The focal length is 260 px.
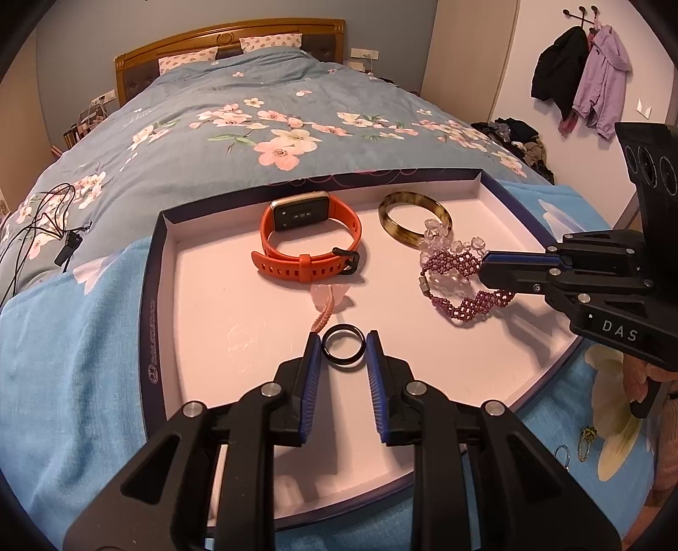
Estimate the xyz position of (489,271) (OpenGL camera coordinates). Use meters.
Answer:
(0.090, 0.001, -0.141)

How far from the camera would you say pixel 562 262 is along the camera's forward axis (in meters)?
0.110

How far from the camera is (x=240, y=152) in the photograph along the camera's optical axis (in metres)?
0.348

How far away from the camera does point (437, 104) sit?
188.8 centimetres

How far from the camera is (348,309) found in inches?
5.80

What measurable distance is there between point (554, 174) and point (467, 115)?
88.0 cm

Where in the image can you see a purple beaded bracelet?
(454, 263)

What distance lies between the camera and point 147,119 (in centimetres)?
52.5

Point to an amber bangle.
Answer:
[413, 223]

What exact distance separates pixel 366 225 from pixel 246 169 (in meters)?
0.237

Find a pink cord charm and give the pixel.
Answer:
(329, 301)

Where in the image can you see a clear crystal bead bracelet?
[437, 237]

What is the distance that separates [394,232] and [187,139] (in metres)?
0.416

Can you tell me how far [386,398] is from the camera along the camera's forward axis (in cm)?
7.5

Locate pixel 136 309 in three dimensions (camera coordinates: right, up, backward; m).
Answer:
(-0.132, -0.023, -0.128)

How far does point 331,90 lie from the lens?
852 mm

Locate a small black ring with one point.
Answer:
[345,362]

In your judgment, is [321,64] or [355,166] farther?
[321,64]

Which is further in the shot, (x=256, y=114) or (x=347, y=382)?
(x=256, y=114)

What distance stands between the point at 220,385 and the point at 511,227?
26.9 cm

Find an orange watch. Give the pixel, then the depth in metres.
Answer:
(309, 242), 0.177 metres

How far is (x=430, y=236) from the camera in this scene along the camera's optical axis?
6.70 inches

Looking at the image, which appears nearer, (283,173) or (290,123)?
(283,173)
